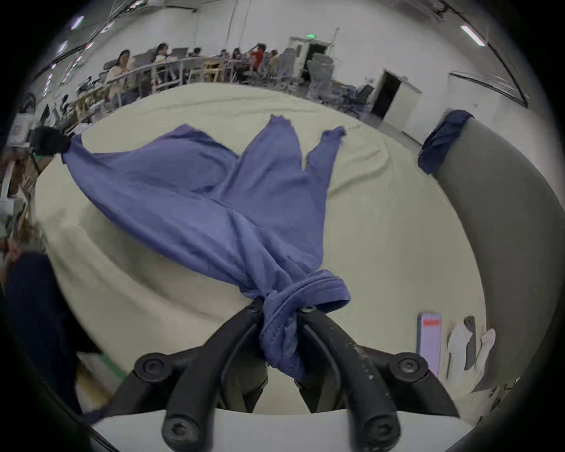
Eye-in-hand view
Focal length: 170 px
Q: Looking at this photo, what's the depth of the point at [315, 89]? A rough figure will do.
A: 2.12 m
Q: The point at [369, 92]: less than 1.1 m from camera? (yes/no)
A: no
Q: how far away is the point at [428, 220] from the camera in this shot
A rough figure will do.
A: 0.38 m
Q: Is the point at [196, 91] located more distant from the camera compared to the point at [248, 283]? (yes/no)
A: yes
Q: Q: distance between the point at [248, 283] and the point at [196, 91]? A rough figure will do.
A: 1.09 m
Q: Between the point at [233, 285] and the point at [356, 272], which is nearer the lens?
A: the point at [233, 285]
